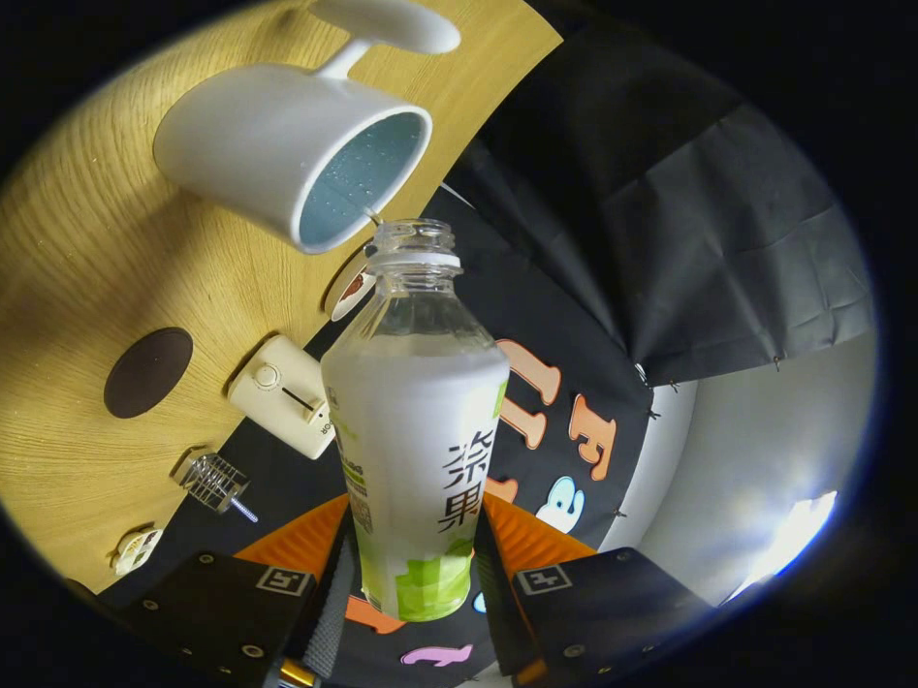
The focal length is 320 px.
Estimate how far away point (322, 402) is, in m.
0.38
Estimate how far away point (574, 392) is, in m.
0.92
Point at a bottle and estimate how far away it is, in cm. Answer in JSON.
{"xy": [415, 361], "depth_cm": 7.8}
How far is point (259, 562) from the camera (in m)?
0.07
